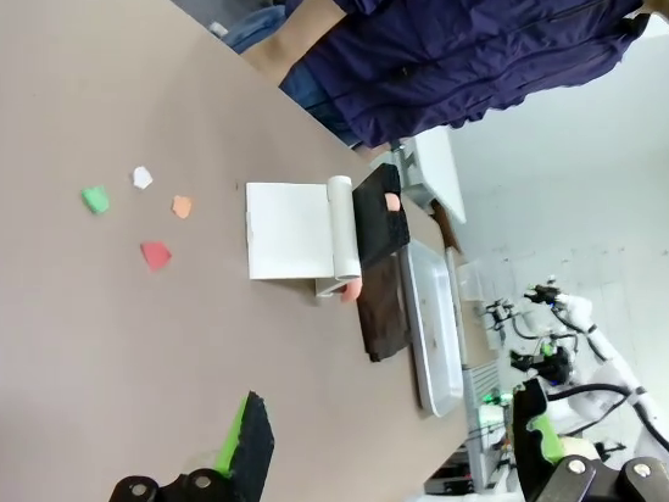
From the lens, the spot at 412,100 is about 72.1 centimetres away.
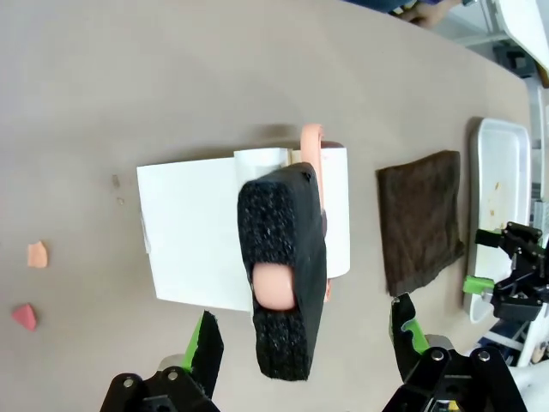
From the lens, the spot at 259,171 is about 16.3 centimetres away.
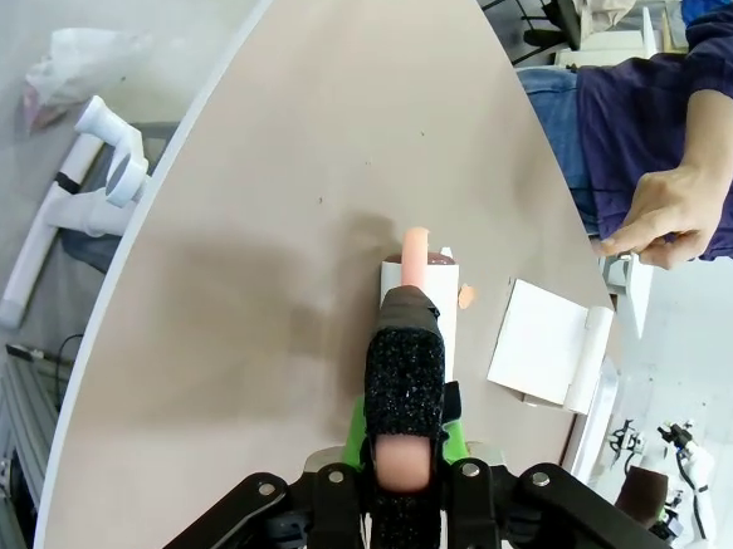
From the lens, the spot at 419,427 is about 10.2 centimetres away.
